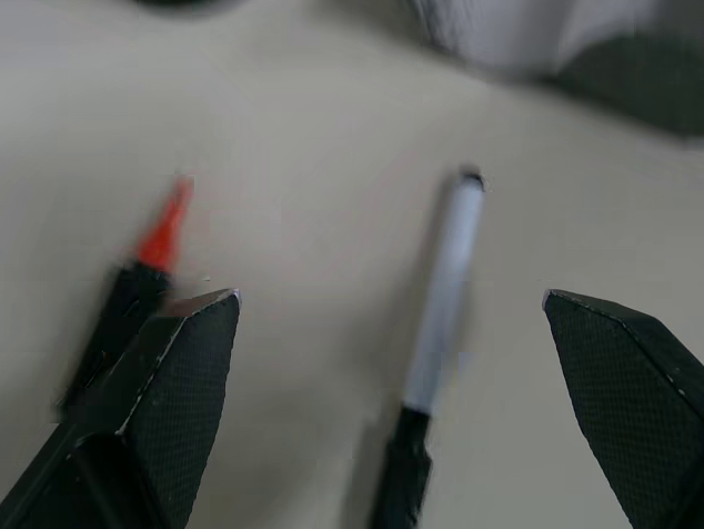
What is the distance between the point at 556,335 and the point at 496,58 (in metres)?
0.098

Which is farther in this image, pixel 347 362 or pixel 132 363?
pixel 347 362

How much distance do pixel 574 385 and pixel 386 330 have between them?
5.1 centimetres

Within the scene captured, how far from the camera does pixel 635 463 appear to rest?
6.9 cm

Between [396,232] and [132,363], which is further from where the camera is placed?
[396,232]

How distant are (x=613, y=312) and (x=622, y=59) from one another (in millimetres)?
109

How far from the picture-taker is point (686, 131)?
0.143 meters

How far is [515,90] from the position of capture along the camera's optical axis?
145mm

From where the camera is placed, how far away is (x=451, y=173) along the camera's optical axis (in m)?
0.137

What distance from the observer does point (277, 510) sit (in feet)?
0.355

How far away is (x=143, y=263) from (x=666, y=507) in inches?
5.02

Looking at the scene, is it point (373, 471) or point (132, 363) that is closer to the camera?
point (132, 363)

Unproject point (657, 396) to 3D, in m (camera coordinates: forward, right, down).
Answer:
(0.065, 0.046, 0.020)

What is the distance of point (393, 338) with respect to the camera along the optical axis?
0.124 metres

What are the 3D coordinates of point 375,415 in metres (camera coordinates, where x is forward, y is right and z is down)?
(0.119, 0.007, 0.041)

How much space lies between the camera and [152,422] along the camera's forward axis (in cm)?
6.2

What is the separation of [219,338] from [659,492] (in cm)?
7.9

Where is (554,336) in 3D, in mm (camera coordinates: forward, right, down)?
(99, 46, 16)

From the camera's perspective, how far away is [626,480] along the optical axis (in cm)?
7.2

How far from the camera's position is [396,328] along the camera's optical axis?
0.125 meters

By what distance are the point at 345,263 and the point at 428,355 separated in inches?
1.38
